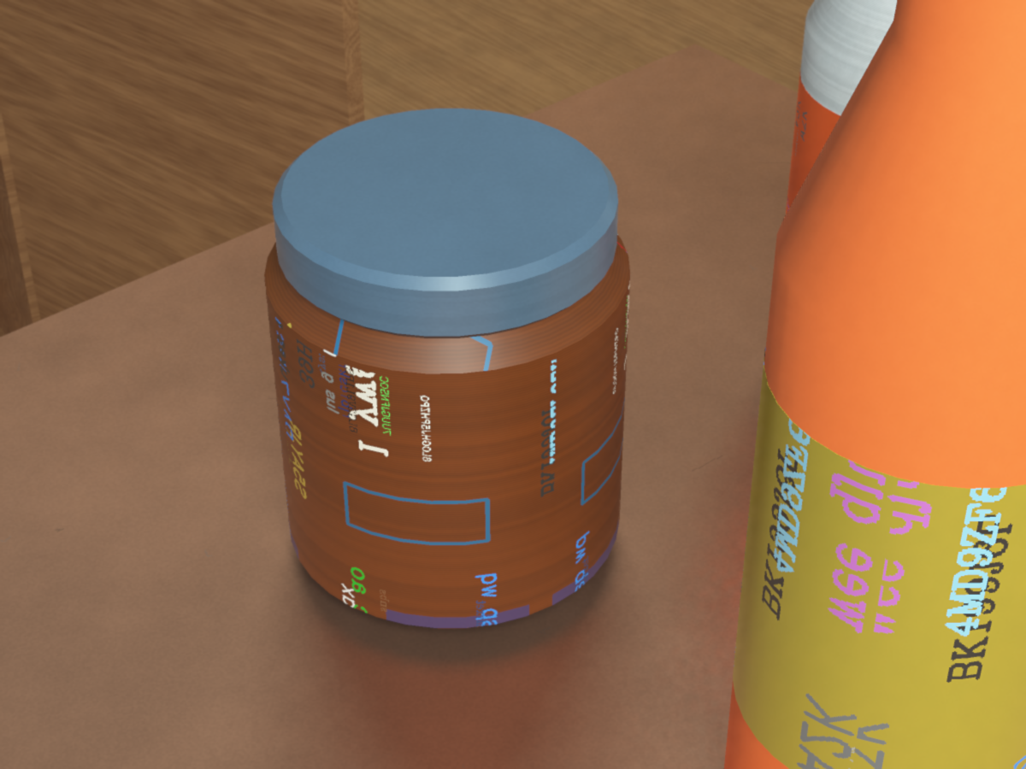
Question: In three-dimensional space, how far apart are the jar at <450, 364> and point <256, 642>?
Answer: Approx. 9.1 centimetres.

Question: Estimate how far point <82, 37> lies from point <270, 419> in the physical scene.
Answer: Approx. 83.7 centimetres.

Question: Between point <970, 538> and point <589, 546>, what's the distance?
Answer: Approx. 14.2 centimetres.

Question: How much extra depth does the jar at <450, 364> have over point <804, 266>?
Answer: Approx. 8.7 centimetres.

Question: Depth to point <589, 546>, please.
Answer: Approx. 42.1 centimetres.

